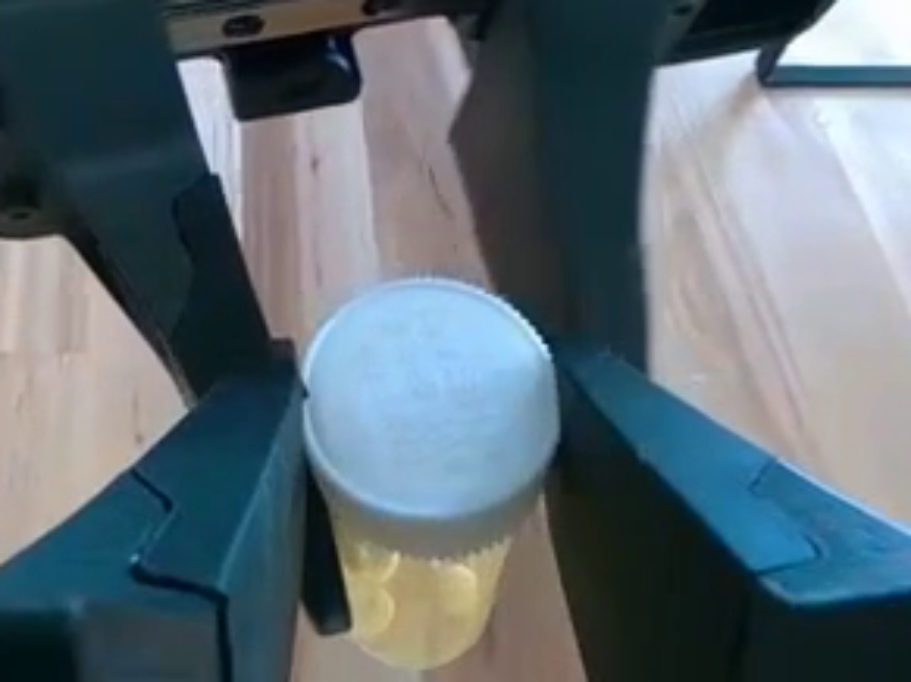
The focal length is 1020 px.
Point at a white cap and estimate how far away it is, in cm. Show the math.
Position in the image: (430, 411)
Edges: (428, 279), (428, 555)
Size in pixels = 555 - 279 = 276 px
True size ~ 2.6 cm
Depth = focal length * true size / size in pixels = 1020 * 2.6 / 276 = 9.6 cm
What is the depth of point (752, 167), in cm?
36.9
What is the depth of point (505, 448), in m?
0.092
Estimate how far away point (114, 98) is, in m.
0.128
